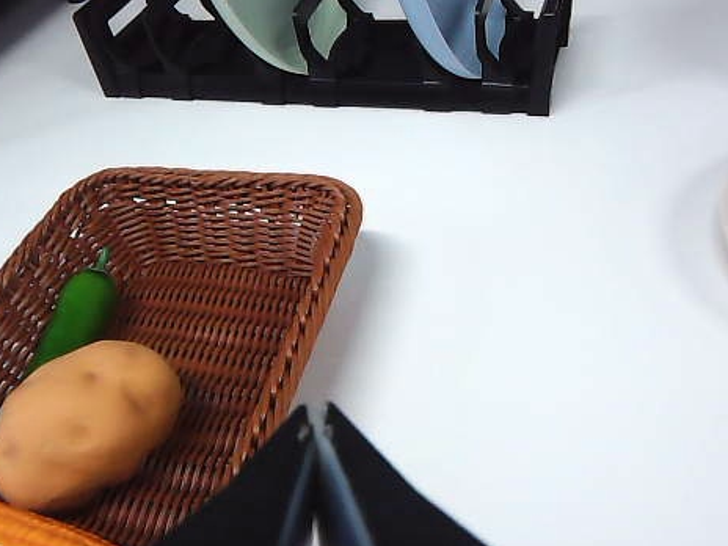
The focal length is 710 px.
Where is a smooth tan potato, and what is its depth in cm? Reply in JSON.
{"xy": [87, 418], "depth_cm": 30.8}
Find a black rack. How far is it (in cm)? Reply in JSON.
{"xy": [170, 54], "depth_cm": 65.4}
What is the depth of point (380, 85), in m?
0.577
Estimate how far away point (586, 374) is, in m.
0.369
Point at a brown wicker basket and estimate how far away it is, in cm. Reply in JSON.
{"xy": [229, 261], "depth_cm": 45.3}
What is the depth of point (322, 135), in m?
0.573
